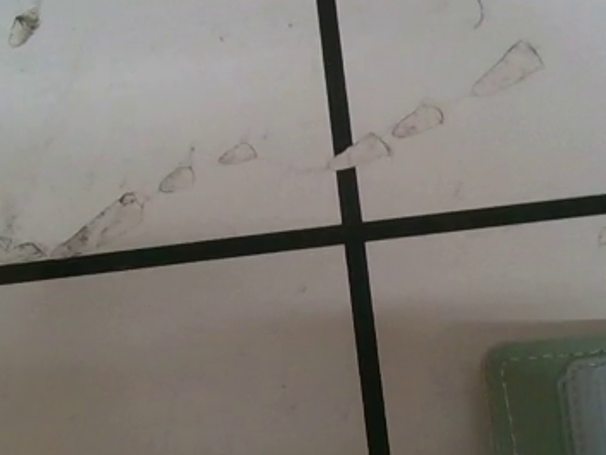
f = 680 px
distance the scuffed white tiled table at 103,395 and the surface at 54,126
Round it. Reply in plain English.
Best guess: 2 inches.
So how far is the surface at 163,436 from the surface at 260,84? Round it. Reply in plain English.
Around 3 inches, point to point.
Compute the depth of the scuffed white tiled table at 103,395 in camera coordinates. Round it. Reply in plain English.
The scuffed white tiled table at 103,395 sits about 5 inches away.
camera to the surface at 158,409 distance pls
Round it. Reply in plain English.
Approximately 5 inches.
